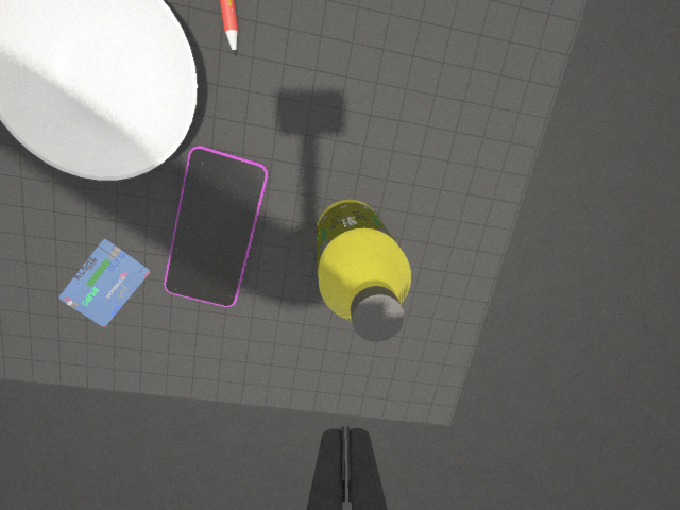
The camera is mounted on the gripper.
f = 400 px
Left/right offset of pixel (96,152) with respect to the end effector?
Around 21.8 cm to the left.
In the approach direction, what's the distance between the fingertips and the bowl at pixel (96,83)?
Roughly 29.3 cm.
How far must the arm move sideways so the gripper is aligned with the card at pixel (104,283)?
Something like 24.4 cm to the left.
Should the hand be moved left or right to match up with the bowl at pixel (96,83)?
My answer: left.
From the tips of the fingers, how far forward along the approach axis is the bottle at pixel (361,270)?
13.6 cm from the fingertips.
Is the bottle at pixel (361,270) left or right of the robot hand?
Right, I think.
